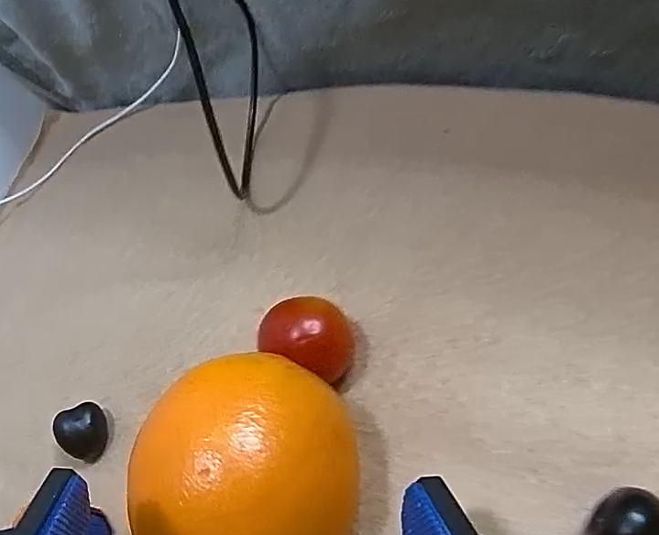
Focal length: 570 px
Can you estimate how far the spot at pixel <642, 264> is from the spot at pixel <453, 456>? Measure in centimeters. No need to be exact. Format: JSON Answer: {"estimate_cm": 8}
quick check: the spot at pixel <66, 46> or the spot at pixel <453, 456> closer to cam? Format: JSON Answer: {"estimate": "spot at pixel <453, 456>"}
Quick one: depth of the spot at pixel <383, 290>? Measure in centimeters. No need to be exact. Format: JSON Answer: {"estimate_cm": 19}
